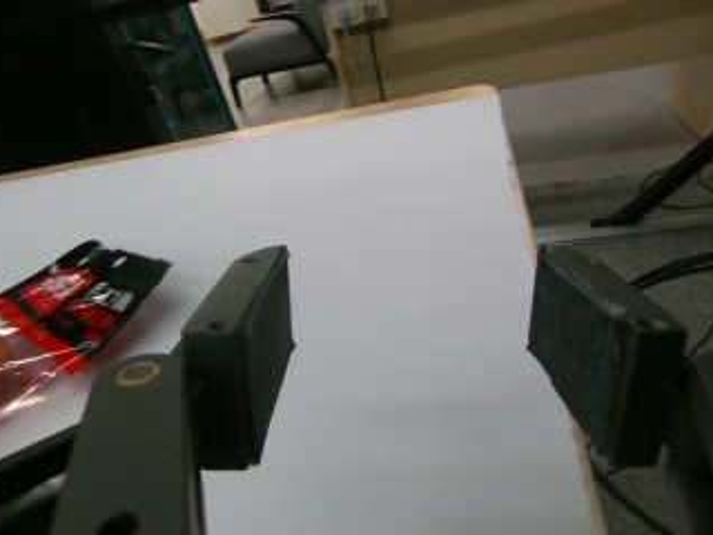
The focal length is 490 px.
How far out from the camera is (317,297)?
227 millimetres

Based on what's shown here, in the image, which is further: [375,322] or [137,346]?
[137,346]

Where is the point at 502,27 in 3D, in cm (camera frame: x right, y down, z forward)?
(37.8, -62.0, 122.7)

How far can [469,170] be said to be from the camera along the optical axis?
0.287m

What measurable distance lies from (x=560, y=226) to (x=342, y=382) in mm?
1311

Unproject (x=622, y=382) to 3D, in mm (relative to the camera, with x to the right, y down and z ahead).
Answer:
(41, 18, 71)

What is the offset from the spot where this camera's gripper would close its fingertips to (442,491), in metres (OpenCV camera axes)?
(0.009, 0.057, 0.023)

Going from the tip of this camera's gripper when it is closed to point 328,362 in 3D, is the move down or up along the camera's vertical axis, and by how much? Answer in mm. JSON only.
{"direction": "down", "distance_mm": 30}

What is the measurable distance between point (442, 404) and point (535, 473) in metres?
0.036

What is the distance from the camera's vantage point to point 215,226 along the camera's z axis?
32.1cm

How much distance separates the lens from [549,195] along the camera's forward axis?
1488 millimetres

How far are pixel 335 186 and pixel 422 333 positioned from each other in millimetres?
160

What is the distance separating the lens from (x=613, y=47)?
1175 mm

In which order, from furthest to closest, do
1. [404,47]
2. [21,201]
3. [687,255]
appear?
1. [404,47]
2. [687,255]
3. [21,201]

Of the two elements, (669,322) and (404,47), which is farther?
(404,47)

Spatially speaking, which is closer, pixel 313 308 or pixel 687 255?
pixel 313 308

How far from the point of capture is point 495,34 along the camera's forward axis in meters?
1.242

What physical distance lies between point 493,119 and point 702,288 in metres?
0.982

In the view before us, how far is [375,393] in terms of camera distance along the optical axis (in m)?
0.170

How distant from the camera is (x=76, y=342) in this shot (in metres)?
0.229

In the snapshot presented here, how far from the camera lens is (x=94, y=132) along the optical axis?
149.9 cm

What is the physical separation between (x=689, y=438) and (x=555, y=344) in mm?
29

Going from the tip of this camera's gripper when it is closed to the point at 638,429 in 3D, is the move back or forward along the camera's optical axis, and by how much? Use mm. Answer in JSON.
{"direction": "back", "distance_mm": 39}

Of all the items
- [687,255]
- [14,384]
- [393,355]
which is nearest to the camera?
[393,355]

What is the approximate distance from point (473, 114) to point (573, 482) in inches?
11.38

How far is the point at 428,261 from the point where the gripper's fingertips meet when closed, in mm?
114

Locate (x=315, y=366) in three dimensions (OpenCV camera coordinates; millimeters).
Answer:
(-16, 39, 190)
